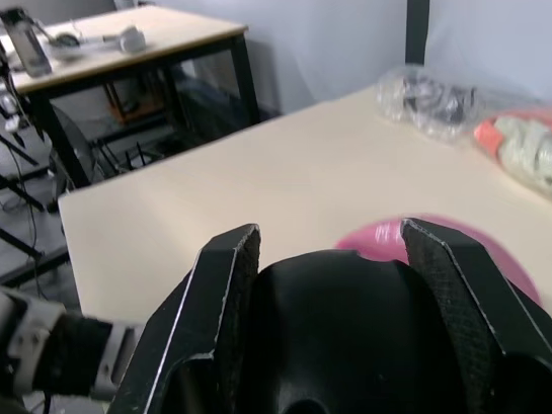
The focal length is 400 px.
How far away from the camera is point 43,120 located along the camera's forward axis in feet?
4.47

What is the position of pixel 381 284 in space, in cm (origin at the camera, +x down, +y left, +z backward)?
(1.6, -2.1, -7.9)

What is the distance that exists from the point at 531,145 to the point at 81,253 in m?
0.70

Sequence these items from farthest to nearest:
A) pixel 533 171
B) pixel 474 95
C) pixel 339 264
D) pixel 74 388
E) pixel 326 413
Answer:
pixel 474 95
pixel 533 171
pixel 74 388
pixel 339 264
pixel 326 413

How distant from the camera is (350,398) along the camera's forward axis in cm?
6.1

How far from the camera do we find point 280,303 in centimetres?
7.7

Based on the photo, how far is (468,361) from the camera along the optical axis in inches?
2.48

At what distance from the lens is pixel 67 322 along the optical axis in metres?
0.31

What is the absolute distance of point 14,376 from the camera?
28.5 cm

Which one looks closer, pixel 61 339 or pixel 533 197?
pixel 61 339

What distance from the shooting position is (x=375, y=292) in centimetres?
7.7

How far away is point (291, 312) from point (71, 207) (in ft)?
2.51

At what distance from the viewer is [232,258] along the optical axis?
0.07m

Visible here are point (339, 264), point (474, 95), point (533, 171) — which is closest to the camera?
point (339, 264)

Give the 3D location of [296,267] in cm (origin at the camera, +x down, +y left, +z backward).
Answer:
(1.3, -0.5, -8.6)

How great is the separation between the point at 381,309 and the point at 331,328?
0.035 feet

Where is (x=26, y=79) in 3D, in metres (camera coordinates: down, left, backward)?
(-0.428, 0.835, -1.349)

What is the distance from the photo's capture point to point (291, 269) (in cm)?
8.6

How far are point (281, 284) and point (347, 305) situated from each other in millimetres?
15

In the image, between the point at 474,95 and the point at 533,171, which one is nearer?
the point at 533,171

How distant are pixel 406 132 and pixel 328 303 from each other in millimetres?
751

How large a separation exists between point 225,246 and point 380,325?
0.109 ft

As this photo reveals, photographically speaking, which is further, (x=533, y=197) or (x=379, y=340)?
(x=533, y=197)
